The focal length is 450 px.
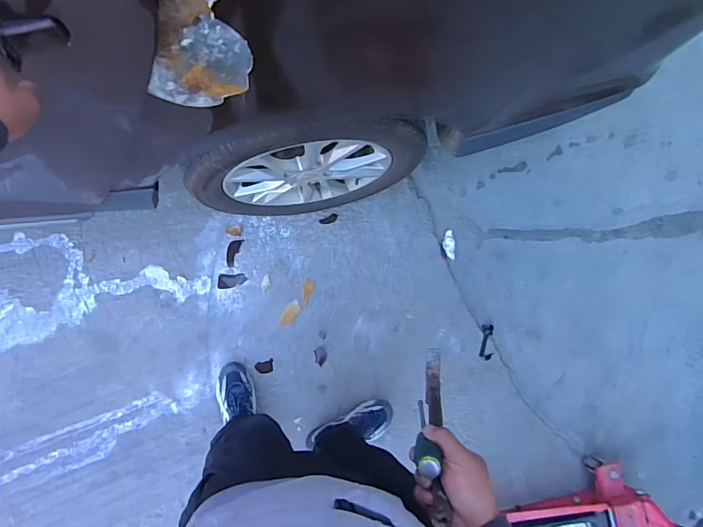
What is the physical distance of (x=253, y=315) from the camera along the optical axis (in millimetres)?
1420

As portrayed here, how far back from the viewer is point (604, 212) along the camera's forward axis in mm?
1732

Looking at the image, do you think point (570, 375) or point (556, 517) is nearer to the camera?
point (556, 517)

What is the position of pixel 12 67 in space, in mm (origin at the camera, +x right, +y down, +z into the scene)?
(-329, -191, 416)

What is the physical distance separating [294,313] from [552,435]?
36.62 inches

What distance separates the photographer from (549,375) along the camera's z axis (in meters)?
1.591

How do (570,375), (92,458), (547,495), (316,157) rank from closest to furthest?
(316,157) → (92,458) → (547,495) → (570,375)

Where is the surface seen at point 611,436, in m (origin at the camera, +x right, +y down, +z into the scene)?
(0.869, 0.583, 1.595)

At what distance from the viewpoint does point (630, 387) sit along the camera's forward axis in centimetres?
162.3

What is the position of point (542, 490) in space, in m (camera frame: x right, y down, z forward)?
(0.594, 0.710, 1.466)

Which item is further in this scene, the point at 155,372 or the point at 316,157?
the point at 155,372

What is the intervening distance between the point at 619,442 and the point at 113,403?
1647 millimetres

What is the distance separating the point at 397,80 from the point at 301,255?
64.2cm

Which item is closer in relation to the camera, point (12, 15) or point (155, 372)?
point (12, 15)

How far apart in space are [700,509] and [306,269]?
1.529 metres

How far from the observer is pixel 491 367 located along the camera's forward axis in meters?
1.551

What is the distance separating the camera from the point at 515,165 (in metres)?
1.685

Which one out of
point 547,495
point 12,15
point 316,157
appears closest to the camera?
point 12,15

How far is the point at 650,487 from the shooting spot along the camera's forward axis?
1.584 meters

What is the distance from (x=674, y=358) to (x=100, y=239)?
6.457 ft

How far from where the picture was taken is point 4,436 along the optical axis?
4.422ft

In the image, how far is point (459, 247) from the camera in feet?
5.254

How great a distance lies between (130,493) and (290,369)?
587 mm
